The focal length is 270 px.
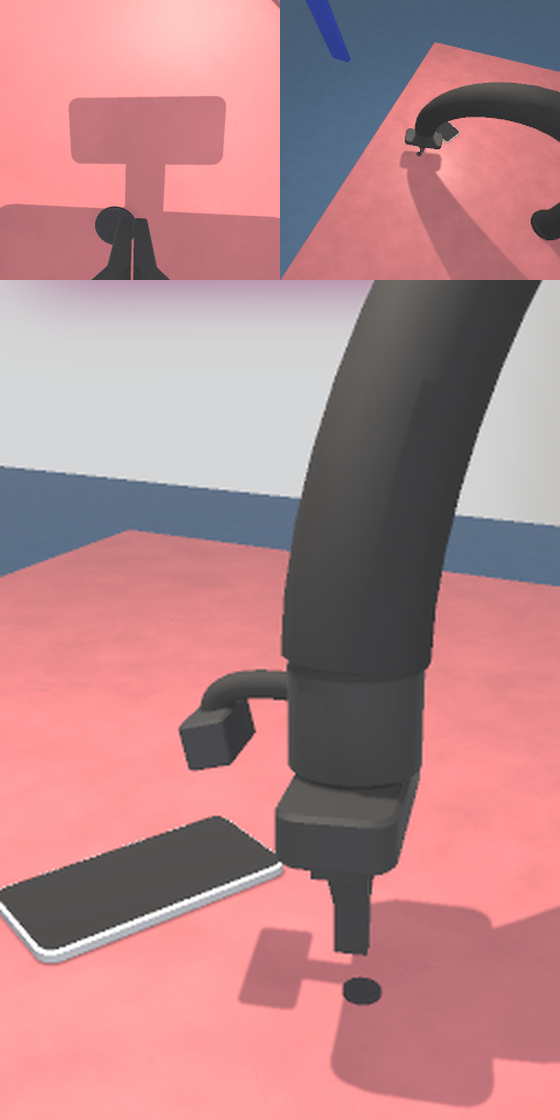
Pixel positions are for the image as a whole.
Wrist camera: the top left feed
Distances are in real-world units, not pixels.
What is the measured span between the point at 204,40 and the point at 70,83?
0.06 m

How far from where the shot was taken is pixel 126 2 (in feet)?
0.35

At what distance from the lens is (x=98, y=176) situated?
0.13 metres

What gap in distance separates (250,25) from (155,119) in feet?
0.17

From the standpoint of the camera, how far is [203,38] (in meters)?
0.11

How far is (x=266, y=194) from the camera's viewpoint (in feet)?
0.40

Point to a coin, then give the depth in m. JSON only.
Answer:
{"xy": [110, 223], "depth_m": 0.129}

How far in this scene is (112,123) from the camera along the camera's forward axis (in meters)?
0.12

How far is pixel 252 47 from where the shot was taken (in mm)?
107

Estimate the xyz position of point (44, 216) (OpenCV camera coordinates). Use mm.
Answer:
(-48, 38, 134)

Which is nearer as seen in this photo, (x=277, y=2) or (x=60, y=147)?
(x=277, y=2)

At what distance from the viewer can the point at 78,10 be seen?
10.8 centimetres

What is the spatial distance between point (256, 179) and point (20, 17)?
0.12m

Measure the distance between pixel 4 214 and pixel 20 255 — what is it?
0.081 feet

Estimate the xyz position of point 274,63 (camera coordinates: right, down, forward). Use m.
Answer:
(0.051, -0.029, 0.107)

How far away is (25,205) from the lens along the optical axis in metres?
0.13
